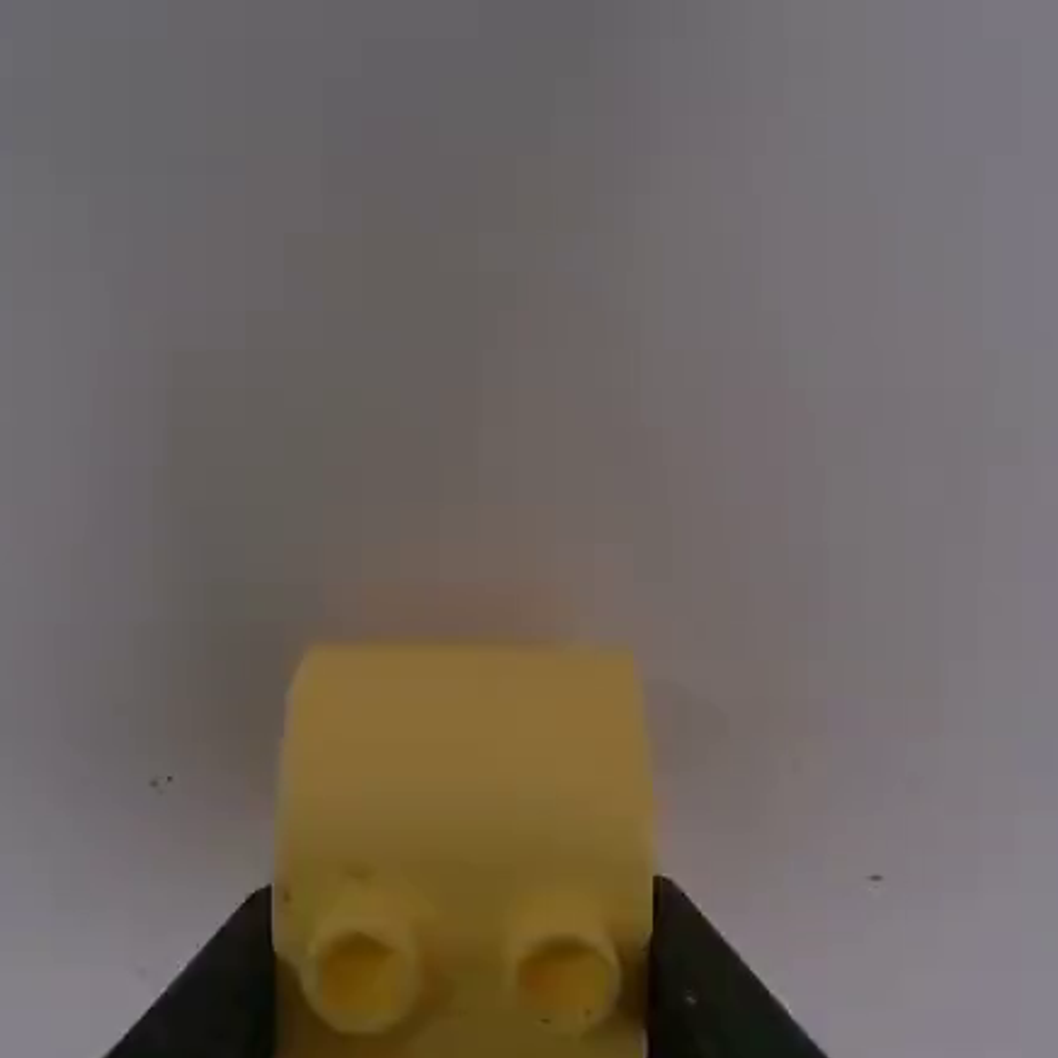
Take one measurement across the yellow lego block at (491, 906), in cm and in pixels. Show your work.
True size ≈ 3.2 cm
Opposite edges: (275, 906), (651, 906)
Size in pixels = 651 − 275 = 376 px
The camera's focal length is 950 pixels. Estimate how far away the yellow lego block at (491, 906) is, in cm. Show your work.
Depth = focal length × true size ÷ size in pixels = 950 × 3.2 ÷ 376 = 8.1 cm
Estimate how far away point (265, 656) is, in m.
0.10
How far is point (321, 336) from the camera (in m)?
0.09
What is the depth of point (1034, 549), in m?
0.11
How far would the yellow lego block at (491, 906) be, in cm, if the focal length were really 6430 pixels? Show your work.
Depth = focal length × true size ÷ size in pixels = 6430 × 3.2 ÷ 376 = 54.7 cm
